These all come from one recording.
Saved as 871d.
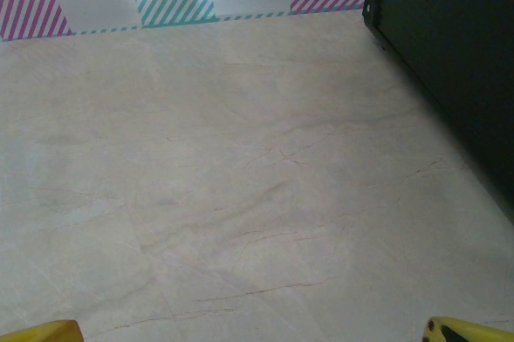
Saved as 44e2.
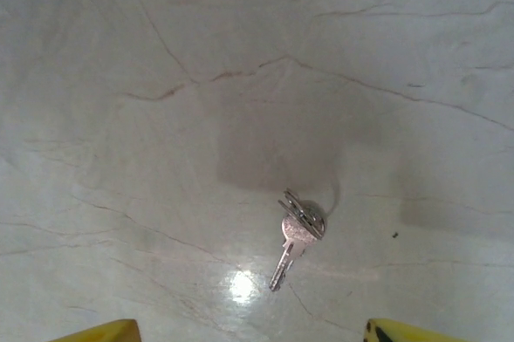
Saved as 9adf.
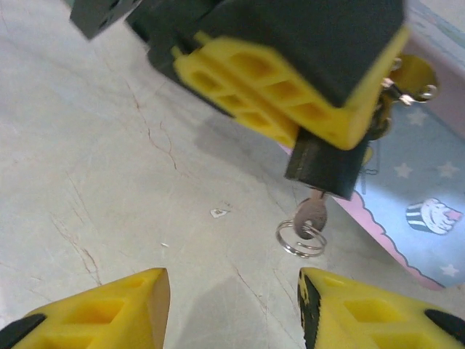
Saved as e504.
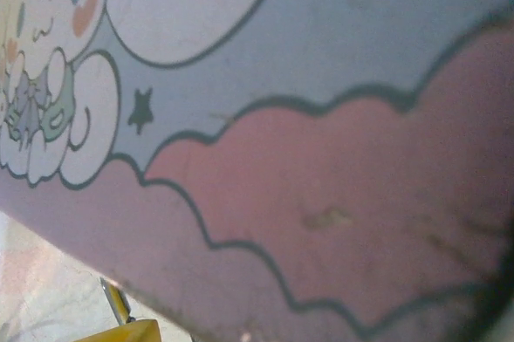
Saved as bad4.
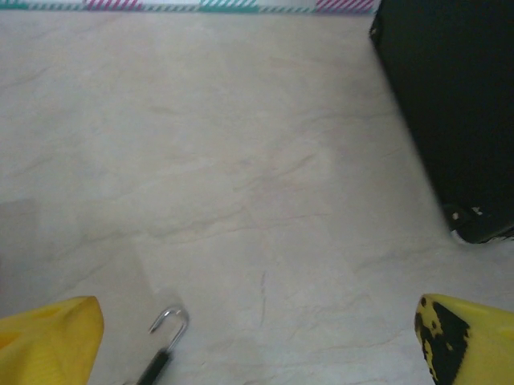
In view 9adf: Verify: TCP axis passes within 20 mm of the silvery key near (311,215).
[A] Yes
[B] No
[B] No
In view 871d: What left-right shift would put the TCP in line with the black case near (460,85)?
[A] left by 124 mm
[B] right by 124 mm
[B] right by 124 mm
